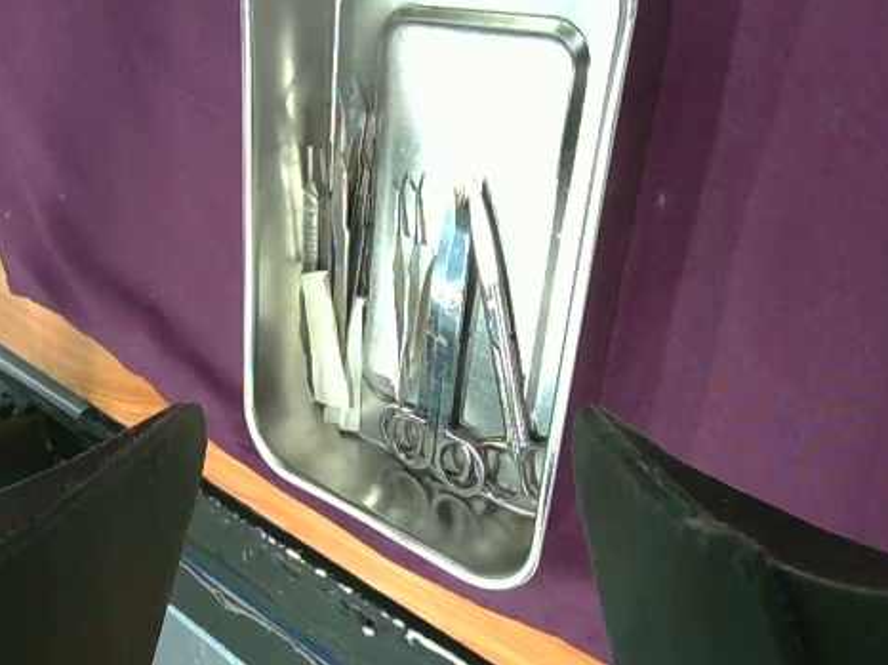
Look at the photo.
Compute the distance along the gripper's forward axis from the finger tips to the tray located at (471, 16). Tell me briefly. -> The tray located at (471, 16): 0.184 metres.
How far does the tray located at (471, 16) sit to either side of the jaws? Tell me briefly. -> Roughly 0.026 metres to the right.
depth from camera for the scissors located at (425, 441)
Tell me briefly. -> Looks like 0.344 metres.
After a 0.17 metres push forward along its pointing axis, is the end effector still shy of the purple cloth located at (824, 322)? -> no
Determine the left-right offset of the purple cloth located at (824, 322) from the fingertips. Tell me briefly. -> Approximately 0.133 metres to the right.
